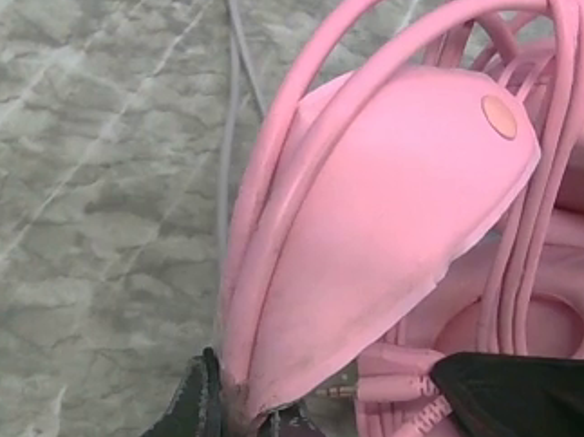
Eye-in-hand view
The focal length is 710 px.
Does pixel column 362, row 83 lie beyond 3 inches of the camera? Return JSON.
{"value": true}
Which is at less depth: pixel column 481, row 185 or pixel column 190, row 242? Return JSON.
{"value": "pixel column 481, row 185"}
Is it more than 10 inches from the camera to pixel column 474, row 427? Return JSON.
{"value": false}
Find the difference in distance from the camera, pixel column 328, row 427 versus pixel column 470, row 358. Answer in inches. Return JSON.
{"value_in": 2.4}
